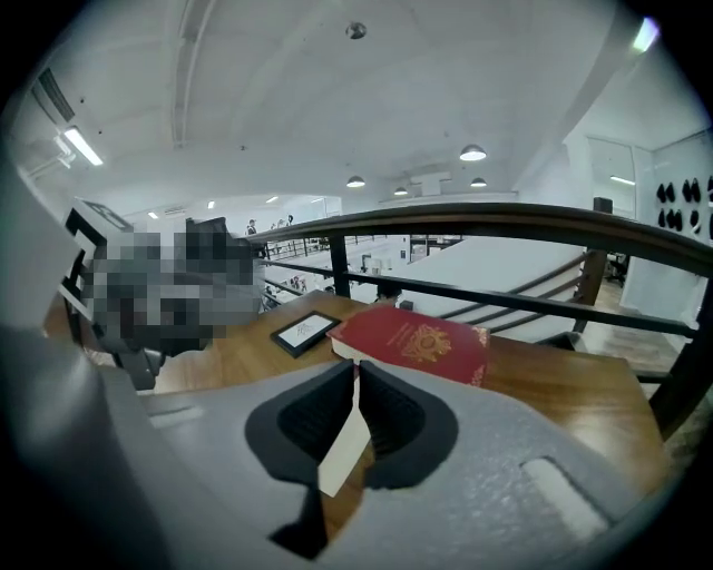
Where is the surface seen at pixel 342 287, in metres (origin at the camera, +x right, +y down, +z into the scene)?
(-0.063, 0.035, 0.714)

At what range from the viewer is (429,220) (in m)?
0.389

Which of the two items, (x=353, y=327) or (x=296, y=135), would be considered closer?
(x=353, y=327)

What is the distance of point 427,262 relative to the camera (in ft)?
6.220

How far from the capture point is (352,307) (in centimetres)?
51.5

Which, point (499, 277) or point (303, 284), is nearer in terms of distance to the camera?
point (499, 277)

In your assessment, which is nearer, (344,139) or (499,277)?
(499,277)

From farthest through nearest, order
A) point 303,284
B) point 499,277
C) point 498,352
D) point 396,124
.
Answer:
point 303,284 → point 396,124 → point 499,277 → point 498,352

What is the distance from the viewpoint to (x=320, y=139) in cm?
336.8

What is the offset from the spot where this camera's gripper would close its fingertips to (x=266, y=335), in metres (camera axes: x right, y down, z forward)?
(-0.233, 0.096, 0.297)

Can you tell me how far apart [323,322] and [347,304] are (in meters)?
0.122

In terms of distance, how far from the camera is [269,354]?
0.336 metres

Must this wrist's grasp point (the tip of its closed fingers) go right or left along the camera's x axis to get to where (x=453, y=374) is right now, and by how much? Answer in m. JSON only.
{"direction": "right", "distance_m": 0.138}

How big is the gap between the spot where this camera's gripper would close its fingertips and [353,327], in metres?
0.228

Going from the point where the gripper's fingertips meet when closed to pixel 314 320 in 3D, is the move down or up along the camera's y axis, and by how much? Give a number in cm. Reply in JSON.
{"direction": "down", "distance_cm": 5.8}

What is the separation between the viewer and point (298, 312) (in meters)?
0.510

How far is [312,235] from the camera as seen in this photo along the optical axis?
2.370ft

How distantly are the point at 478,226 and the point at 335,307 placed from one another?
17.61 inches

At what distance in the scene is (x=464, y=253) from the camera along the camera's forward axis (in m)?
1.642

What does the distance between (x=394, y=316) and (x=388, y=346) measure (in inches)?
3.84

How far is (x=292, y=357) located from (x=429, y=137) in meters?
4.989

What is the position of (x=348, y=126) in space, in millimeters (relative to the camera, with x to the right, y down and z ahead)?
(-202, -3401, 2968)

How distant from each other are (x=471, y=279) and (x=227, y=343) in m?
1.964

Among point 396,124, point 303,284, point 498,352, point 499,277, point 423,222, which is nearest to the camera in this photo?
point 498,352

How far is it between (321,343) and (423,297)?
6.305 feet

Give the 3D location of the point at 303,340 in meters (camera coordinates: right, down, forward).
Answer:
(-0.124, 0.140, 0.366)

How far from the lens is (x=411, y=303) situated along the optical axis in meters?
2.171
